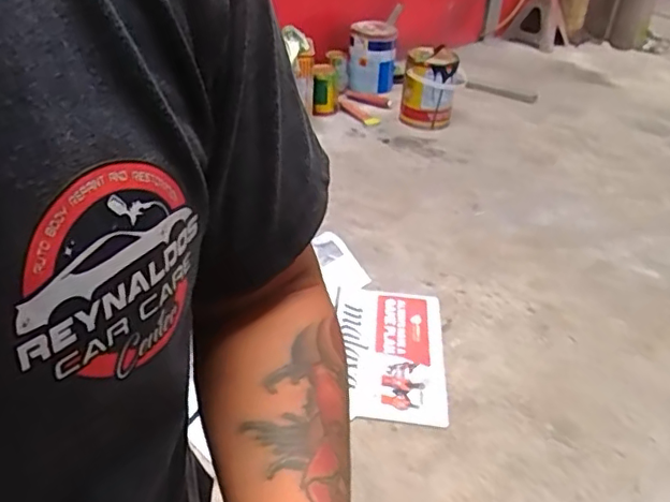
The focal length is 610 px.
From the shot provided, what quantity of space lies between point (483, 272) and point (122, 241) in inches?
45.44

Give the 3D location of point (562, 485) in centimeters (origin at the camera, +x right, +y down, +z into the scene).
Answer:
(32.8, 33.9, 87.8)

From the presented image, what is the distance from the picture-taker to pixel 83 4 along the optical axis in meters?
0.183

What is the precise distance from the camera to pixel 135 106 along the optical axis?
0.197 meters

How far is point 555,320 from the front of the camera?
1137mm

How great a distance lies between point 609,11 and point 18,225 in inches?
82.59

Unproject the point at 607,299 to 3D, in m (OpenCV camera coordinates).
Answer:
(0.544, 0.098, 1.216)

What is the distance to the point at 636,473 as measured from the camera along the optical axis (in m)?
0.901

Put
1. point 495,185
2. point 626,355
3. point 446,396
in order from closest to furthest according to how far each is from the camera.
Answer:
point 446,396 → point 626,355 → point 495,185

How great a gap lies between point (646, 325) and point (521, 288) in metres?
0.236

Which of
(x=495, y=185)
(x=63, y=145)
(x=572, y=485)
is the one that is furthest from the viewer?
(x=495, y=185)

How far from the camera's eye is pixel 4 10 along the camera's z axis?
0.166 m

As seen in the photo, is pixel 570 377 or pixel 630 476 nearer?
pixel 630 476

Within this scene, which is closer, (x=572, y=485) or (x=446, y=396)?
(x=572, y=485)

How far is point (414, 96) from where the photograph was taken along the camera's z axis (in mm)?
1717

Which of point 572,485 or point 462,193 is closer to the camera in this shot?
point 572,485

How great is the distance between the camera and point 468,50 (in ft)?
8.131

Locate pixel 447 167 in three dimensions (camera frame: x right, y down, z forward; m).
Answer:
(0.296, -0.220, 1.606)

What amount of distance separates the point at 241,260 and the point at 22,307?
0.424ft

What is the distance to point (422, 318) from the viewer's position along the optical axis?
1.136 m

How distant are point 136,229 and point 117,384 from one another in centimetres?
5.5

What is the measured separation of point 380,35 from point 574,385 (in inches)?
50.72

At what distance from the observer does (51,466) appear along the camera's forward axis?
0.205m
